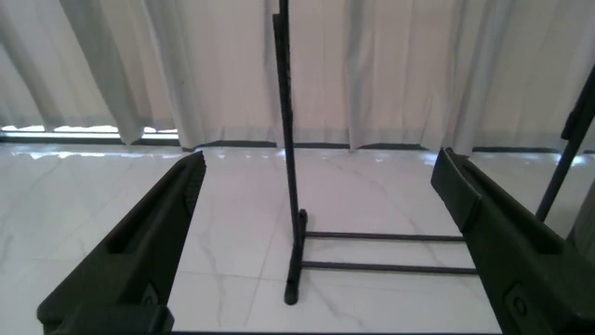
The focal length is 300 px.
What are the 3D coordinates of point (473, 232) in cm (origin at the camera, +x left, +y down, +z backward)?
(-10.4, 3.7, -17.6)

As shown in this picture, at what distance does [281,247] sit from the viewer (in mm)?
1064

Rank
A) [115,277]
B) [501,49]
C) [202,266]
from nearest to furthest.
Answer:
[115,277], [202,266], [501,49]

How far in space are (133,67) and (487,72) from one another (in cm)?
173.4

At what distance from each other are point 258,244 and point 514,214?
98.9 cm

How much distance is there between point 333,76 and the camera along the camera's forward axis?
1.53 metres

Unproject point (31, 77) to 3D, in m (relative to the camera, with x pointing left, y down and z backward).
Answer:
(1.510, -0.518, -1.701)

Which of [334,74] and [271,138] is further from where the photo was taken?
[271,138]

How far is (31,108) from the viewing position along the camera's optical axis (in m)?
1.81

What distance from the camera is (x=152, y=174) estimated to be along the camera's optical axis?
151.3cm

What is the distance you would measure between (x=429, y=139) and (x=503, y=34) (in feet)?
1.76

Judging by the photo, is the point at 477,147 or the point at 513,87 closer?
the point at 513,87

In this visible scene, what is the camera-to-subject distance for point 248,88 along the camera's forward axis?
1.60 m

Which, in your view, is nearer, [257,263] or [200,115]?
[257,263]

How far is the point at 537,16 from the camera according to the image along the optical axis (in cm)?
124.8

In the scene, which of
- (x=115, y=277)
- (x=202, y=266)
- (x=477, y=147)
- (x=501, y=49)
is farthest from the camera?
(x=477, y=147)

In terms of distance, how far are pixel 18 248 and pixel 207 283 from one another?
76.6cm

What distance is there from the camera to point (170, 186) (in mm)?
183

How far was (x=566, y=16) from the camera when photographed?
1.24 m

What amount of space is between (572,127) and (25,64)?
2.42 metres

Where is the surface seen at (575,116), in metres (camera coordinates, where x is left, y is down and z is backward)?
(-0.667, -0.124, -0.718)

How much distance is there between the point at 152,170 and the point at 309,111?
2.881 ft

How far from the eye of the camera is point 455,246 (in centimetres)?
102.6
